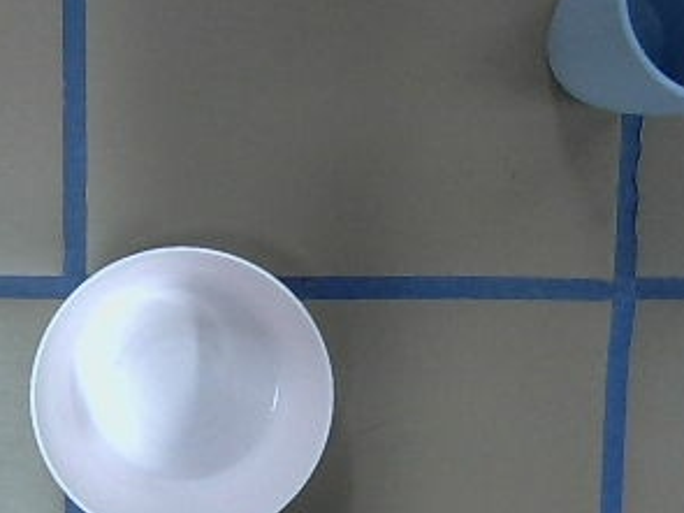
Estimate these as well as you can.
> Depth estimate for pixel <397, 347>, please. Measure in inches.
18.6in
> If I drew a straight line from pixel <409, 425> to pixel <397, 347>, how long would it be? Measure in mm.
35mm
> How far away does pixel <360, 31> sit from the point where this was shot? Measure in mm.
463mm
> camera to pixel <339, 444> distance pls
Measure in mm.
470mm
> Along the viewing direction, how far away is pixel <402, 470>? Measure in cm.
47.5cm
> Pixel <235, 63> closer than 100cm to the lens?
Yes
